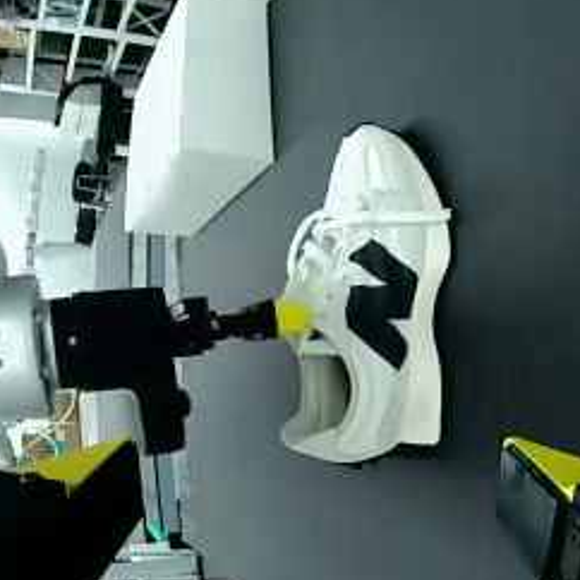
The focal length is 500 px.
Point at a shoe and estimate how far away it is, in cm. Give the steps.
Location: (367, 260)
Edge pixels: (286, 289), (435, 298)
Apparent span = √((435 - 286)² + (298 - 289)²) = 149 px
Actual span ≈ 12.0 cm
Distance = focal length · actual span / apparent span = 500 · 12.0 / 149 = 40.3 cm
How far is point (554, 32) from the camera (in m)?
0.315
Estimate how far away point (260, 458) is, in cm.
69.4
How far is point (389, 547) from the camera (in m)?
0.437
